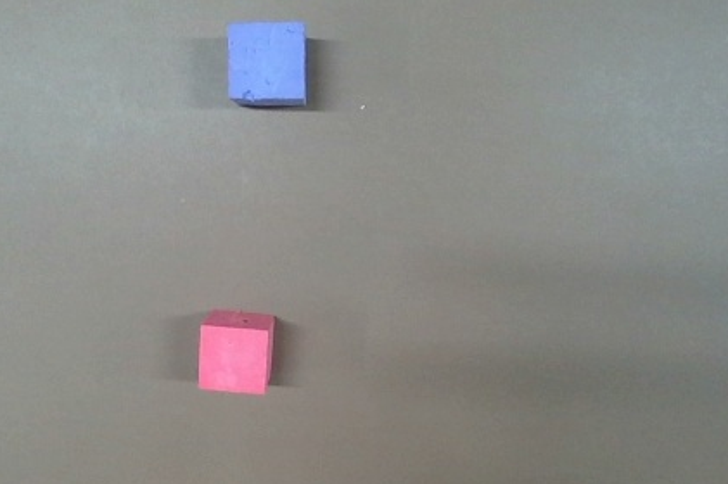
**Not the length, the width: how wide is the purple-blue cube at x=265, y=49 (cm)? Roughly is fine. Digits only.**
6

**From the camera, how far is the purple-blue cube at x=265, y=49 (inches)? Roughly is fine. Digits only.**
21

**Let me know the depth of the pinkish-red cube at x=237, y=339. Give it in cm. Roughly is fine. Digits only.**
58

